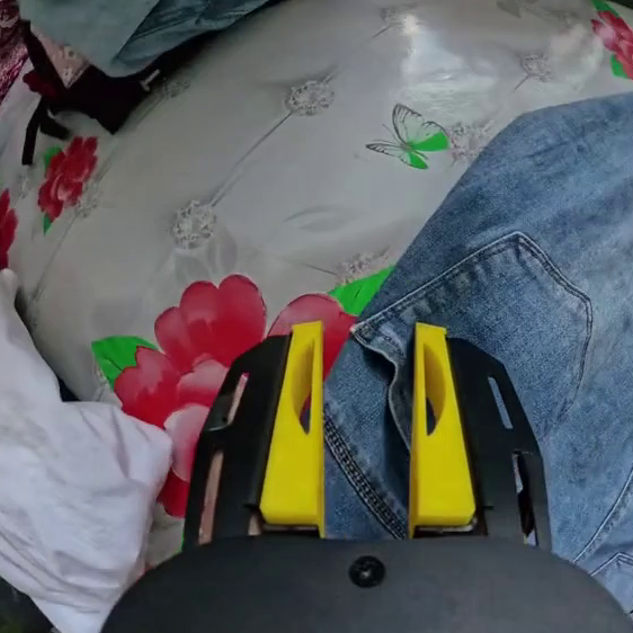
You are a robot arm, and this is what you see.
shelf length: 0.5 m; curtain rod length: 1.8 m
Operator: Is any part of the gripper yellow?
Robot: Yes, the inner sides of its two jaws are yellow.
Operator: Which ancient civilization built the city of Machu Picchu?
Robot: Machu Picchu was built by the Inca civilization.
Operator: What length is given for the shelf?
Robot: 0.5 m
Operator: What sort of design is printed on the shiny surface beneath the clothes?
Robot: It has red flowers with green leaves, dandelion-like puffs and a butterfly.
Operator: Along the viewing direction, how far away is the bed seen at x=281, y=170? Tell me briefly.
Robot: The depth of the bed seen at x=281, y=170 is 0.22m.
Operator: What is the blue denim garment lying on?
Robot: It is lying on the shiny, pale surface with a printed design.
